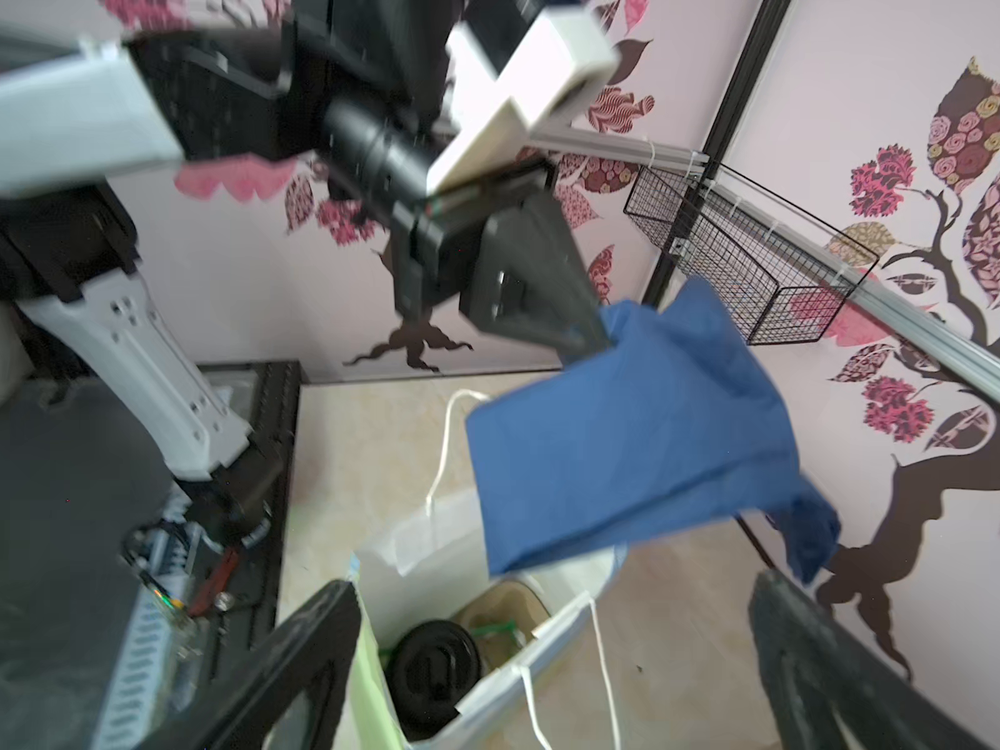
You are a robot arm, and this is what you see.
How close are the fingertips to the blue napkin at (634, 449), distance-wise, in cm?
6.0 cm in a straight line.

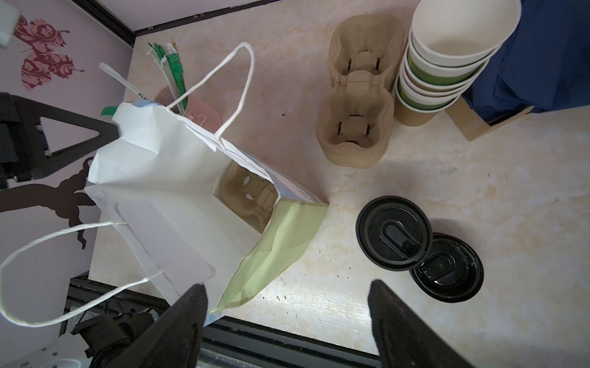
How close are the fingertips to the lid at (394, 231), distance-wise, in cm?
21.2 cm in a straight line.

